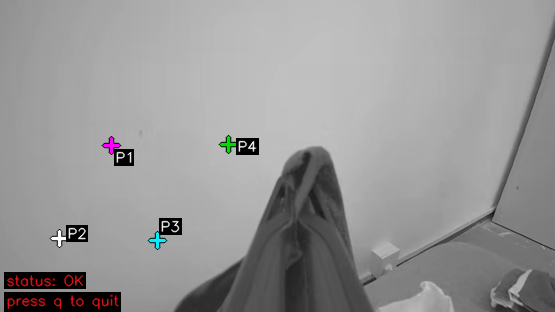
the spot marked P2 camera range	34 cm
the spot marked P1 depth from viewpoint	33 cm
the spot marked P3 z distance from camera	42 cm
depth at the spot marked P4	41 cm
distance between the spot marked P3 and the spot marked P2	13 cm
